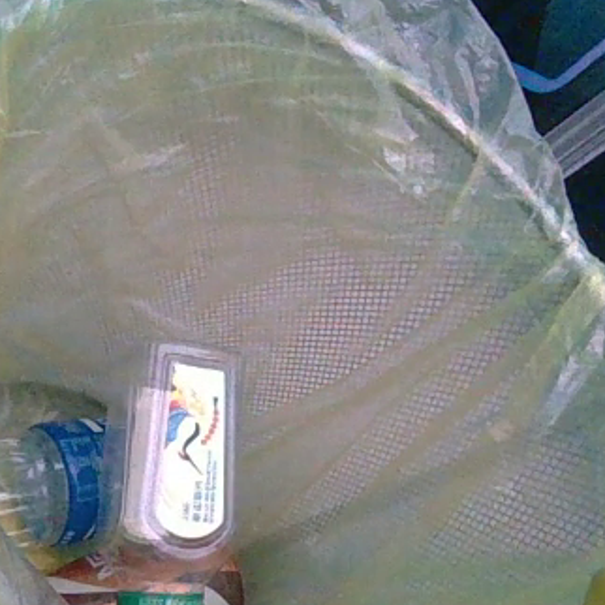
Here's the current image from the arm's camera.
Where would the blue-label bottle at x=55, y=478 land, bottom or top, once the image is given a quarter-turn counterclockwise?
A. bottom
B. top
A.
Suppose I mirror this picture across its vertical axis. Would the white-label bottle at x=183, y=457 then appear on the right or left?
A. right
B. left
A.
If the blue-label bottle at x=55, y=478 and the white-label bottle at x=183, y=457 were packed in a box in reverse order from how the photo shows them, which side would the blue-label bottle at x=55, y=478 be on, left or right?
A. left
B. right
B.
